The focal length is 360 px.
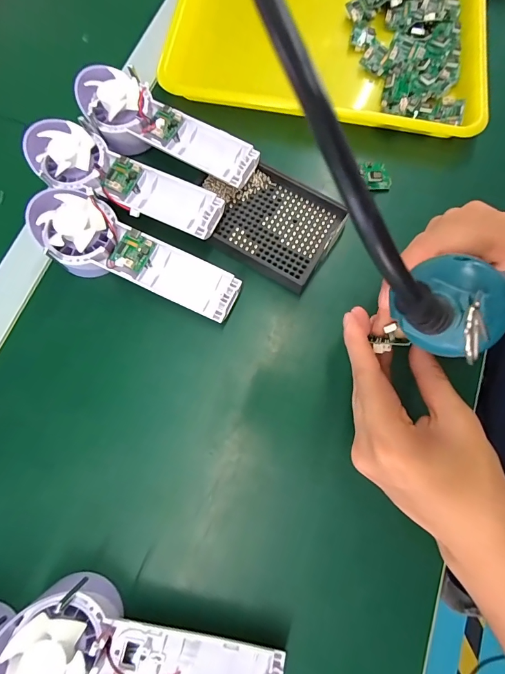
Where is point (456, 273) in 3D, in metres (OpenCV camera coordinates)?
(0.067, -0.021, 0.112)

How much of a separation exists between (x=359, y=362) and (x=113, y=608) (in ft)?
0.771

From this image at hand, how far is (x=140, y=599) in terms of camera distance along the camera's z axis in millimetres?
289

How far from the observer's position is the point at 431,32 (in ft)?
1.185

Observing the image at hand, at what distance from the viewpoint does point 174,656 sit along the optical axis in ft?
0.858

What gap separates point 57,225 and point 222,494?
0.824ft

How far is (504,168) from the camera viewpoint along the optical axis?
35.8 cm

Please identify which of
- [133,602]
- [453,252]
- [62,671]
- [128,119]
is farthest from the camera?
[128,119]

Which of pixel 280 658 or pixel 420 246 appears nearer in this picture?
pixel 420 246

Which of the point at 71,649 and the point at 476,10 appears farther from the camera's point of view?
the point at 476,10

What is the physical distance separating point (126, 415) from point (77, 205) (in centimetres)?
18.0

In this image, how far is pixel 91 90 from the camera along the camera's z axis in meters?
0.319

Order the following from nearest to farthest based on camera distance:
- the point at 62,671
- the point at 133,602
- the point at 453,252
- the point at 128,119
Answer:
1. the point at 453,252
2. the point at 62,671
3. the point at 133,602
4. the point at 128,119

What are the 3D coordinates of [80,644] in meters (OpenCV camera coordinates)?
(-0.106, 0.189, 0.246)

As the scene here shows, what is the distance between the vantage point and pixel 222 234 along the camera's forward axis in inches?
12.83

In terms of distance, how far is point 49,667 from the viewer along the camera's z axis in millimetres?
236

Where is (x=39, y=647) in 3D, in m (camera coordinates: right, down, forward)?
(-0.125, 0.181, 0.235)

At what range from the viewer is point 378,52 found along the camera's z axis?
14.05 inches

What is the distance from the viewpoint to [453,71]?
0.354 metres

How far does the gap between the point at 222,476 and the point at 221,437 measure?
0.096 feet

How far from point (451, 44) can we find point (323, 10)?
0.169 metres

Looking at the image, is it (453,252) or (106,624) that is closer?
(453,252)

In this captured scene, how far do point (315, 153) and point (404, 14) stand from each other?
19.9 cm
